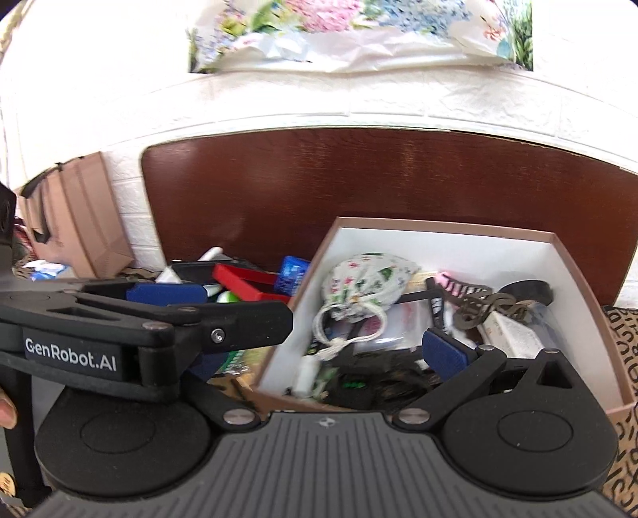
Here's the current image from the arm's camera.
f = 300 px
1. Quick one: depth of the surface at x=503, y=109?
The distance from the camera to the surface at x=503, y=109 is 12 inches.
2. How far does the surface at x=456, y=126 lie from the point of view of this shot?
Relative to the camera, the surface at x=456, y=126 sits at a depth of 13 inches.
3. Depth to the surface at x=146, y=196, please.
The photo places the surface at x=146, y=196 at a depth of 19 inches.
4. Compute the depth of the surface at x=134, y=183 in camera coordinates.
The distance from the camera to the surface at x=134, y=183 is 19 inches.
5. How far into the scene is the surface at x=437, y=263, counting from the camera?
Along the camera's viewing axis, the surface at x=437, y=263 is 15 inches out.
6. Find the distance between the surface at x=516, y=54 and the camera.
The z-distance from the camera to the surface at x=516, y=54 is 9 inches.
